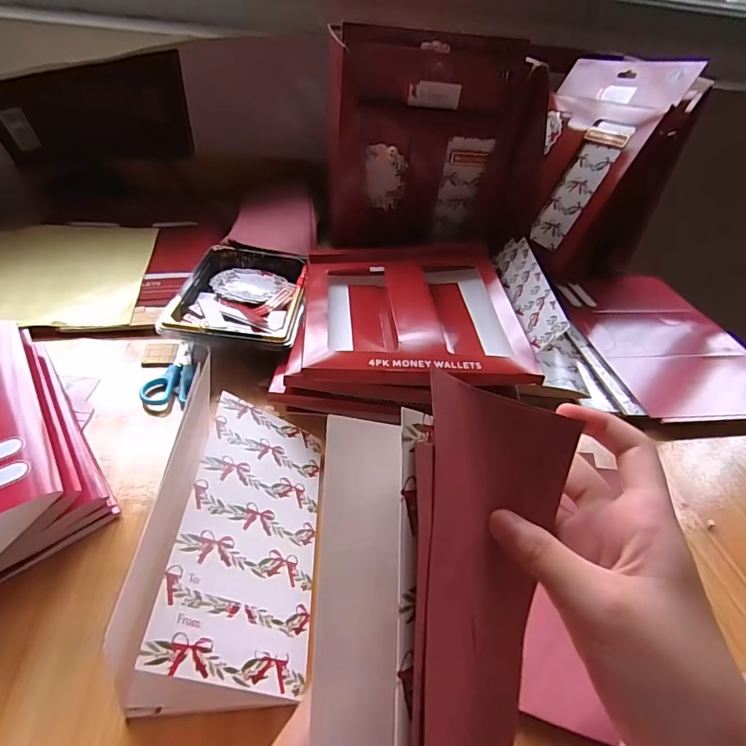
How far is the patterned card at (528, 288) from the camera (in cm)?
45.1
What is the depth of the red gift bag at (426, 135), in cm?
52.0
